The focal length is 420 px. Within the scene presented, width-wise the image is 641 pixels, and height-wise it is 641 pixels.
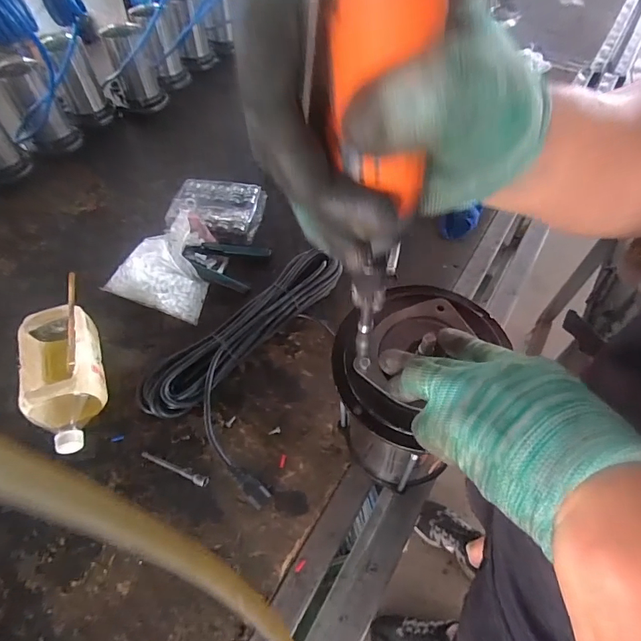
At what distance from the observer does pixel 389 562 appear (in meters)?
0.482

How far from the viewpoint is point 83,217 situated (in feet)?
2.794

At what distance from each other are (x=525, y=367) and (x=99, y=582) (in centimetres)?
52.3

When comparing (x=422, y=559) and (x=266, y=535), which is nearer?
(x=266, y=535)

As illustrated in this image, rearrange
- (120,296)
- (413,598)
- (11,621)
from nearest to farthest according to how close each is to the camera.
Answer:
(11,621), (120,296), (413,598)

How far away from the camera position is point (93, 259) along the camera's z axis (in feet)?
2.602

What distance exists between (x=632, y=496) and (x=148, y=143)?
1111mm

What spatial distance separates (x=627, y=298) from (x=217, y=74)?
47.64 inches

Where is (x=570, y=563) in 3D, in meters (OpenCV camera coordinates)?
(0.109, 0.106, 0.182)

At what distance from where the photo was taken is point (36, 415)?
1.722 ft

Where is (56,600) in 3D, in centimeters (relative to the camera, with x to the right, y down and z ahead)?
(-30.4, 32.4, 48.0)

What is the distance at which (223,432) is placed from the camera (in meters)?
0.568

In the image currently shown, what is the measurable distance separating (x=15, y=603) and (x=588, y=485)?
0.615 metres

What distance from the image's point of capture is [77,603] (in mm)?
477

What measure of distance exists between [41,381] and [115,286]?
188 mm

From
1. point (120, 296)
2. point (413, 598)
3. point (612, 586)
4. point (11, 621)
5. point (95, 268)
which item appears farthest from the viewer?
point (413, 598)

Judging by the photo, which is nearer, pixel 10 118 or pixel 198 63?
pixel 10 118

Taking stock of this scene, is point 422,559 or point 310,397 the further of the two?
point 422,559

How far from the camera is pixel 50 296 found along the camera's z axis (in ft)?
2.482

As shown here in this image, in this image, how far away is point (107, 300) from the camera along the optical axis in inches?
27.26

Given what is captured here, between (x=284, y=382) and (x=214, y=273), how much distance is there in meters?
0.226

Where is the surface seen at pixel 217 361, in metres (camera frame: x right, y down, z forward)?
(-0.146, 0.058, 0.591)

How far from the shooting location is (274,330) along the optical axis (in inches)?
25.00
